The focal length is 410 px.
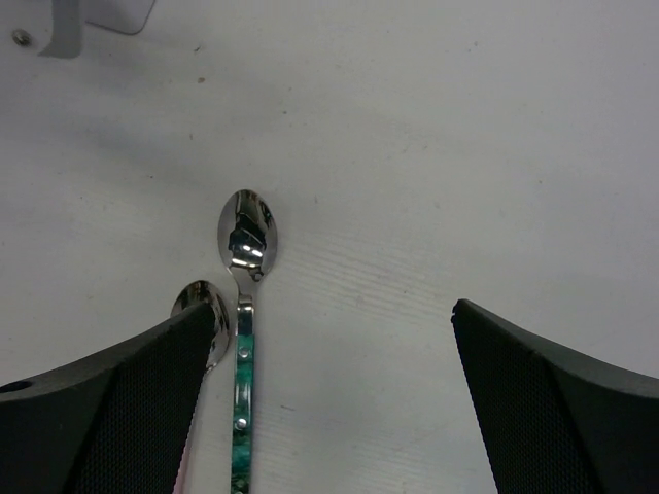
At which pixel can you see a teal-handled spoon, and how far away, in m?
(247, 242), 0.268 m

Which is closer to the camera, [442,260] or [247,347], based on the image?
[247,347]

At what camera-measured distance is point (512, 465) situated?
0.10 meters

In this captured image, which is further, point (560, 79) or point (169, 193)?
point (560, 79)

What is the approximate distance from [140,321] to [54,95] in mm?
191

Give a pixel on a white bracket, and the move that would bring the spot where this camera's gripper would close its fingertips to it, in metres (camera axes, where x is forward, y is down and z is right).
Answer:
(62, 26), offset (0.005, -0.105, -0.104)

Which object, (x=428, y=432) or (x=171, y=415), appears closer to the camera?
(x=171, y=415)

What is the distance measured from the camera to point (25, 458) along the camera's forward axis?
60 millimetres

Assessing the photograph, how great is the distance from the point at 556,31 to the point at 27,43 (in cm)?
36.0

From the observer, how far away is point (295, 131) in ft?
1.01

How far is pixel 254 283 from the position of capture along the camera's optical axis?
0.28 metres

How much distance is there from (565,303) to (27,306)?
1.264 ft

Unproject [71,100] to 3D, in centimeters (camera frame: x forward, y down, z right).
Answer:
(30.9, -11.8, -20.6)

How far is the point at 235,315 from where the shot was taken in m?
0.28

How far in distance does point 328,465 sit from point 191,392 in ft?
0.59

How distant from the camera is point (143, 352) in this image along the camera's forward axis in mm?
96

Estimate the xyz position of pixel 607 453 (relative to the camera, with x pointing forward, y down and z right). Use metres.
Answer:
(0.066, 0.033, 0.044)

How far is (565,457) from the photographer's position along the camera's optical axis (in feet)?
0.25

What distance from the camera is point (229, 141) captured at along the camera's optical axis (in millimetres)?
306
